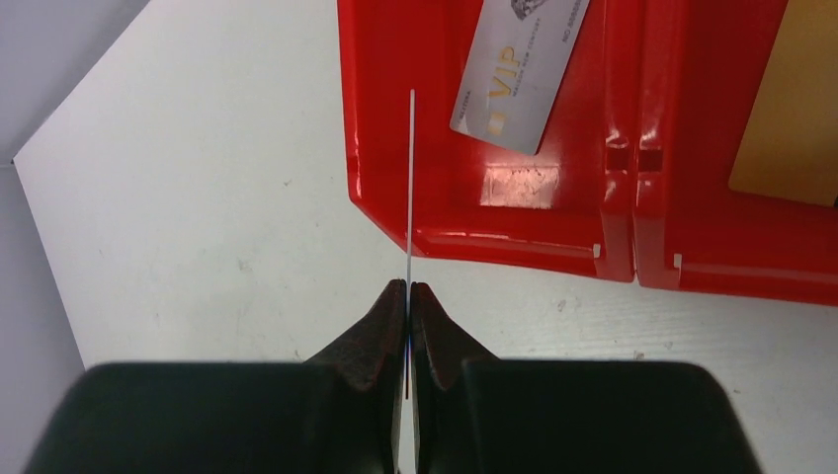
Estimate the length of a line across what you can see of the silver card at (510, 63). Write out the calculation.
True size ≈ 5.1 cm
Endpoints: (470, 51), (561, 78)
Size in the image = √((561 - 470)² + (78 - 51)²) = 95 px
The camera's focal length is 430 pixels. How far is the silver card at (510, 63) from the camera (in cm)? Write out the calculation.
Depth = focal length × true size / size in the image = 430 × 5.1 / 95 = 23.1 cm
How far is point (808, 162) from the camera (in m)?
0.168
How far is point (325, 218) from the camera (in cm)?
32.2
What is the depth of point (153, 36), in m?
0.391
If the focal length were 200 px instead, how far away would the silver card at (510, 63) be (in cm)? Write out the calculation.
Depth = focal length × true size / size in the image = 200 × 5.1 / 95 = 10.7 cm
